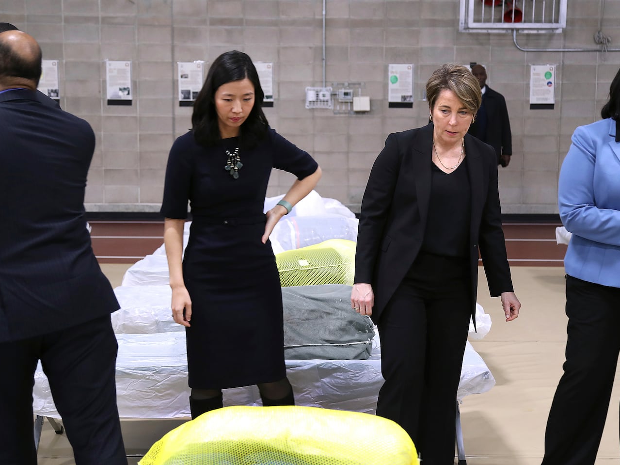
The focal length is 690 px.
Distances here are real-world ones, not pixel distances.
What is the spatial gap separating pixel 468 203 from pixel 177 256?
0.97 m

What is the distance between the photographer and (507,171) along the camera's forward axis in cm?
907

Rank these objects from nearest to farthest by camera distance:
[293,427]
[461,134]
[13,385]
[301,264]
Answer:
1. [293,427]
2. [13,385]
3. [461,134]
4. [301,264]

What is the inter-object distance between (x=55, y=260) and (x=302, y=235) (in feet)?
8.61

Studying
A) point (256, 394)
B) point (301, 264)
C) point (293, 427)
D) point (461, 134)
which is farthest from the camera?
point (301, 264)

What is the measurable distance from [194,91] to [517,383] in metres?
6.42

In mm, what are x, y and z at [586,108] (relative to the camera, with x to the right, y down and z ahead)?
(3601, -1618, 8983)

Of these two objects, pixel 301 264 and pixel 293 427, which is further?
pixel 301 264

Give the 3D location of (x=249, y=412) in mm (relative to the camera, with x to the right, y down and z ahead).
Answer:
(-130, 388, 1480)

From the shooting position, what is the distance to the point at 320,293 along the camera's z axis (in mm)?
3010

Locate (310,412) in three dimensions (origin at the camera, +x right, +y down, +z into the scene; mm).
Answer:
(1, 387, 1476)

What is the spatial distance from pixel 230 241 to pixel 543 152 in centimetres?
760

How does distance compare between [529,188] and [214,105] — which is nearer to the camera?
[214,105]

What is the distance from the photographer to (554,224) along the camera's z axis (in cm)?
903

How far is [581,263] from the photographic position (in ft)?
7.26

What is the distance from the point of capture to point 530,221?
910 centimetres

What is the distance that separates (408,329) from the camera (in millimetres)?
2146

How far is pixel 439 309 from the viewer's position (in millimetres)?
2196

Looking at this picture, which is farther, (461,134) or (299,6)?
(299,6)

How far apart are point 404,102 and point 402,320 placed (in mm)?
7128

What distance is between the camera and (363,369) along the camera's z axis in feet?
9.00

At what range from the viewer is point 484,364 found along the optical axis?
111 inches

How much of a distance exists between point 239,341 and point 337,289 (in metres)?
0.83
